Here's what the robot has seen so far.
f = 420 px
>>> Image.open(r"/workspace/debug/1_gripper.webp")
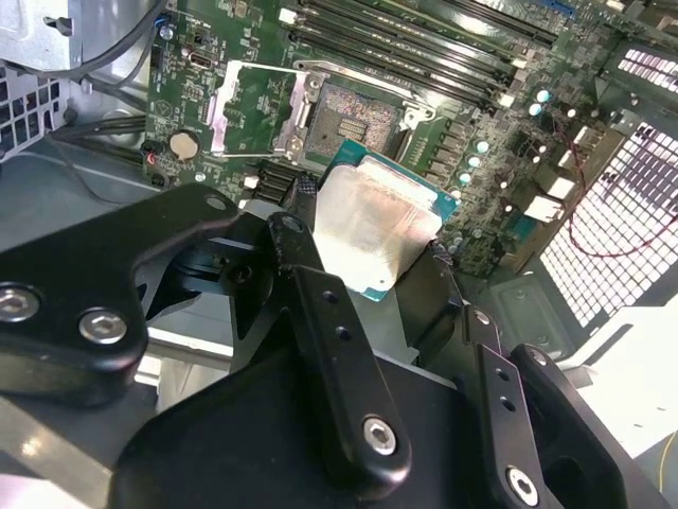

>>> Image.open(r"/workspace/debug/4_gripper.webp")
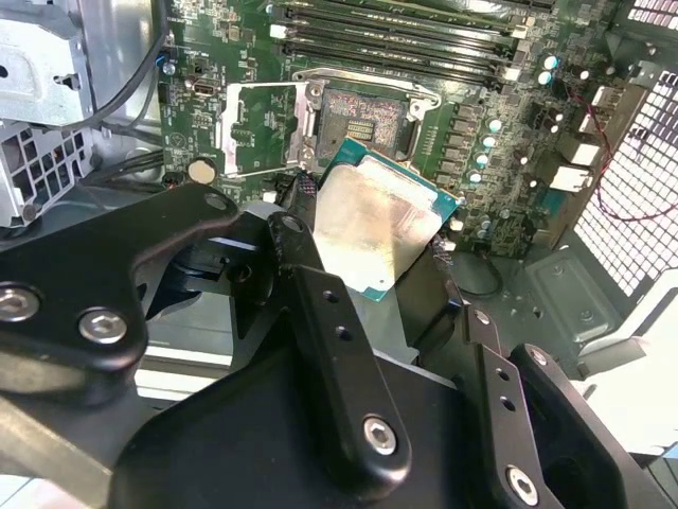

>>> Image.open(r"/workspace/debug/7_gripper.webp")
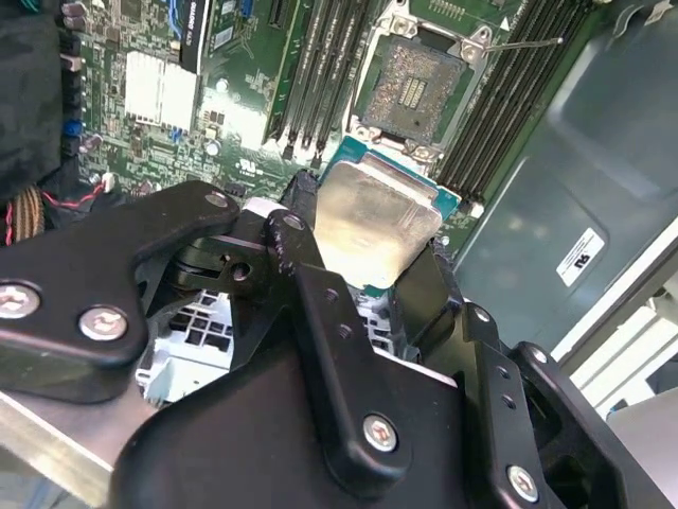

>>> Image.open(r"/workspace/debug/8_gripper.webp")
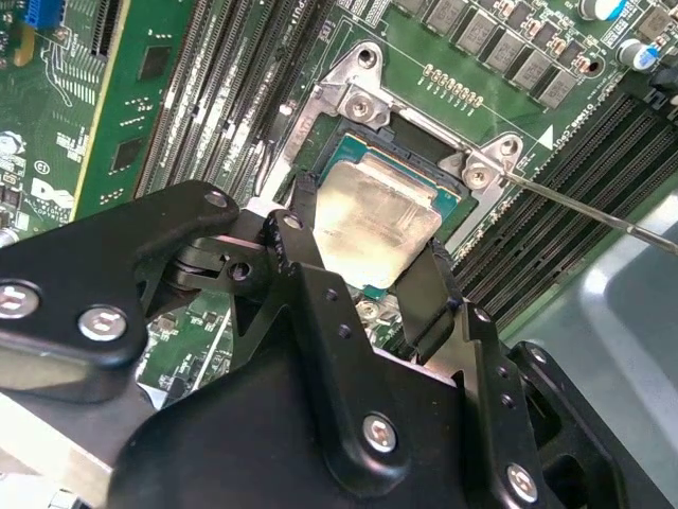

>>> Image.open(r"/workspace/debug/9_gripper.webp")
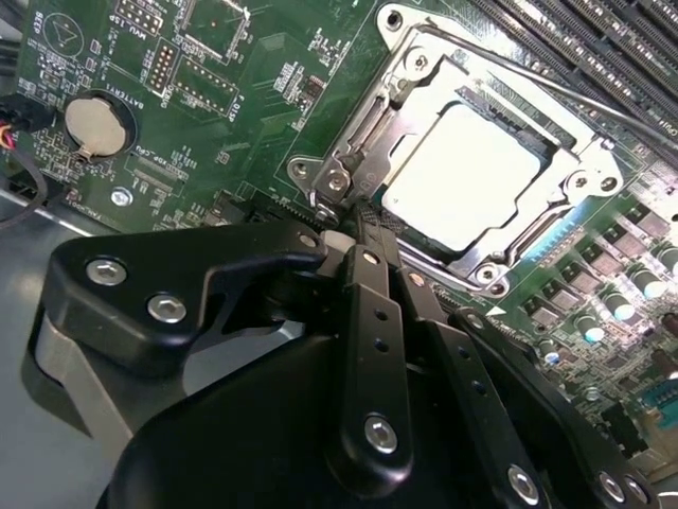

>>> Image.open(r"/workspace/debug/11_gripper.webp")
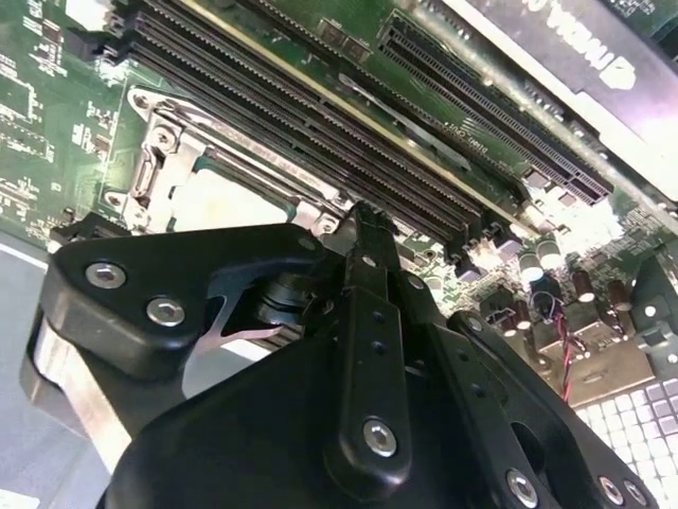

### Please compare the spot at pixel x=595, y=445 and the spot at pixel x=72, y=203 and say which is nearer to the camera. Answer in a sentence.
The spot at pixel x=595, y=445 sits closer.

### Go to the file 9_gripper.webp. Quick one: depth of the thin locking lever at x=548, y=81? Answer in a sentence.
It's about 12.9 cm away.

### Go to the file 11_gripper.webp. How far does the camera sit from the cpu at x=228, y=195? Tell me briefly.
Roughly 16.3 cm.

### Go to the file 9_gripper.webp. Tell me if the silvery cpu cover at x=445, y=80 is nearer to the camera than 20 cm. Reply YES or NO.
YES.

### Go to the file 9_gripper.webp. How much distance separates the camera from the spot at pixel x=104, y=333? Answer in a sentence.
It's 6.7 cm away.

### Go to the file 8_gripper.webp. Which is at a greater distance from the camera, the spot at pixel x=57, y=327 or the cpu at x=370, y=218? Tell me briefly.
Probably the cpu at x=370, y=218.

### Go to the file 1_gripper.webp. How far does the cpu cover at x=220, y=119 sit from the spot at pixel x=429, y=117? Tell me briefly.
14.2 cm or so.

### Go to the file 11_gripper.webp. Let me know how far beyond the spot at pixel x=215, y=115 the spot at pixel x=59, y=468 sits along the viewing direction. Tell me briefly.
Estimated 2.9 cm.

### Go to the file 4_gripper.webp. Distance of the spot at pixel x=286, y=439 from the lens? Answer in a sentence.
It's roughly 6.4 cm from the lens.

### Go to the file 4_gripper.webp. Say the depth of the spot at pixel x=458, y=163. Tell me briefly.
Somewhere near 31.4 cm.

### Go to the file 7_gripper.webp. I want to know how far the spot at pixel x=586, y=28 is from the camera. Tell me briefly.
Roughly 25.3 cm.

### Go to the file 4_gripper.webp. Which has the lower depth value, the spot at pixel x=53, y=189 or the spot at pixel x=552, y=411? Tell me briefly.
The spot at pixel x=552, y=411, I think.

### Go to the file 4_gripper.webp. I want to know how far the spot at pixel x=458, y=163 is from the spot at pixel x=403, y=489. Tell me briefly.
Around 28.3 cm, point to point.

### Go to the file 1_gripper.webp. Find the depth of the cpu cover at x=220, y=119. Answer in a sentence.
That's 25.3 cm.

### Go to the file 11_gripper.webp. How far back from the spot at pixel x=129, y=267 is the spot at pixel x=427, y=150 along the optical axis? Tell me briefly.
by 6.5 cm

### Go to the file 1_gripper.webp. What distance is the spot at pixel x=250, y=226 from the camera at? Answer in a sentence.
It's roughly 11.0 cm from the lens.

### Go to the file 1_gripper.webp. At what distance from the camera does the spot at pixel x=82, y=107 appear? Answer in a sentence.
Its depth is about 31.3 cm.

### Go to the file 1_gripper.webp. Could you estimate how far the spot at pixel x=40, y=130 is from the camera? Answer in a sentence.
The depth is 28.8 cm.

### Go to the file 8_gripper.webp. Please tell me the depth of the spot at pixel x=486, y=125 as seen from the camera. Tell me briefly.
About 13.6 cm from the camera.

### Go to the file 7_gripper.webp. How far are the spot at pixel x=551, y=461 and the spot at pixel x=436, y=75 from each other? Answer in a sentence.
That's roughly 23.8 cm.

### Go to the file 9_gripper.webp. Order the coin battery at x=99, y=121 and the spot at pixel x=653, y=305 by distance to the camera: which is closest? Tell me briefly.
Should be the coin battery at x=99, y=121.

